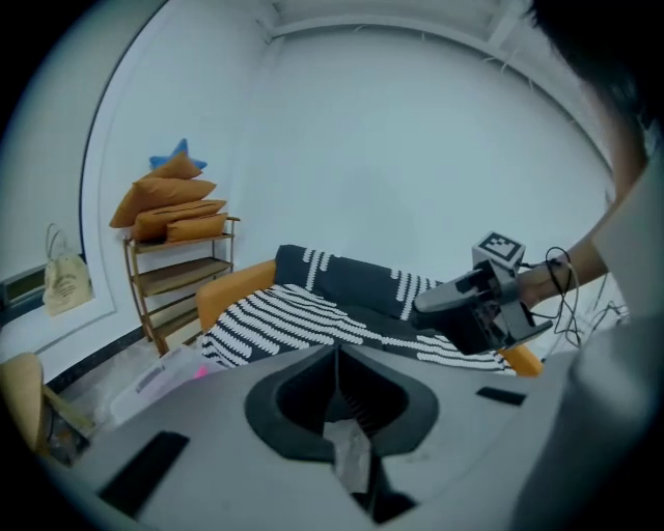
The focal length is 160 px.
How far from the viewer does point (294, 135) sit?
36.32 inches

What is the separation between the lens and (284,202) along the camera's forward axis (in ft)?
3.463

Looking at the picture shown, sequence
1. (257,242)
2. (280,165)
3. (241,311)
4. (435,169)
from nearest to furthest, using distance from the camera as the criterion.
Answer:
1. (241,311)
2. (435,169)
3. (280,165)
4. (257,242)

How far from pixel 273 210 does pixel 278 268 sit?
1.452 ft

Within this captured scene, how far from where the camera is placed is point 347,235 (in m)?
1.026

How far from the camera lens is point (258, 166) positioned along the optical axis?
1.026 m

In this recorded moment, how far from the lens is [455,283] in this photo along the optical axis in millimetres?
176

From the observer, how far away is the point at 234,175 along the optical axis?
1058 millimetres

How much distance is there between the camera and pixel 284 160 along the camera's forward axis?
3.220 ft

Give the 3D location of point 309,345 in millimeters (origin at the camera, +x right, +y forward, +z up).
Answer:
(-99, 602, -321)

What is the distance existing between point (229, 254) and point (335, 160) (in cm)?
111.3

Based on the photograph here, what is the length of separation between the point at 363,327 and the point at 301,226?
77.3 centimetres

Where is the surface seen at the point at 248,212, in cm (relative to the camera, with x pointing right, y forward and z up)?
(-68.5, 112.9, 45.1)

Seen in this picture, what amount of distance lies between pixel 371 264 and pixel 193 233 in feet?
3.552

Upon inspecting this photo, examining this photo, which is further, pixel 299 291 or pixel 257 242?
pixel 257 242

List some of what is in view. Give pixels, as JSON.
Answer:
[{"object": "blue star pillow", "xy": [183, 148]}, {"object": "wooden shelf", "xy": [182, 280]}]

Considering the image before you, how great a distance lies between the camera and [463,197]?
809mm
